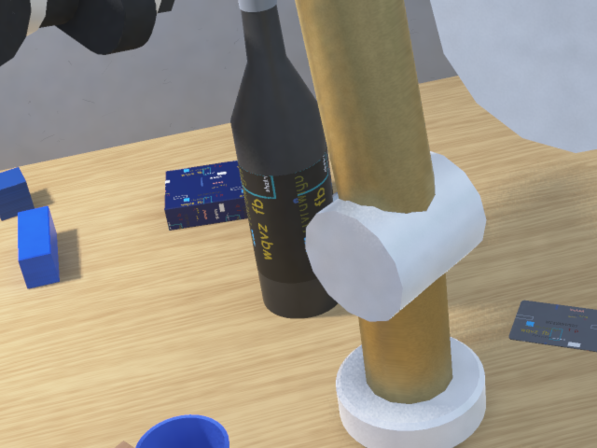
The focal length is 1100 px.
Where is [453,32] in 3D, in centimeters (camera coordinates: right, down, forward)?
(5.0, -6.2, 35.8)

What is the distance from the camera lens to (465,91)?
130.5cm

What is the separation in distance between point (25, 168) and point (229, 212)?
29.9 cm

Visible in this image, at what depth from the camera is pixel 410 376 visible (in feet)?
2.662

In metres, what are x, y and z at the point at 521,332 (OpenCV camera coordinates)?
(0.188, 0.092, 0.930)

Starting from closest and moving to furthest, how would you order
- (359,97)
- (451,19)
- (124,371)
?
(451,19) < (359,97) < (124,371)

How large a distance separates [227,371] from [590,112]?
2.101ft

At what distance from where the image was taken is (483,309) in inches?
37.93

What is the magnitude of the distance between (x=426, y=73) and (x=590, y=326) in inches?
19.54

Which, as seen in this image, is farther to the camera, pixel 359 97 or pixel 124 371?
pixel 124 371

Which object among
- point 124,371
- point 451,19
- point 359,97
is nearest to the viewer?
point 451,19

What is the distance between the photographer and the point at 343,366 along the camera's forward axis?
0.871 m

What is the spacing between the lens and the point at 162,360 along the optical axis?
961mm

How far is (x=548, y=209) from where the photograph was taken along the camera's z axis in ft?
3.539

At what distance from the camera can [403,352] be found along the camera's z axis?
31.44 inches

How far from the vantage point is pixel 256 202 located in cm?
92.8

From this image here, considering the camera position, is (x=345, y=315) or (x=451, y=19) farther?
(x=345, y=315)

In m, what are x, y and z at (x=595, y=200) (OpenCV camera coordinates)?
(0.292, -0.023, 1.082)

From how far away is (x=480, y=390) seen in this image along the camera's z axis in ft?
2.733

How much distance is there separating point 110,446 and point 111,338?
14.0cm

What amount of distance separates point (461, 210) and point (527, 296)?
0.785 feet

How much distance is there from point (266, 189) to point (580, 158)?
40.0 centimetres
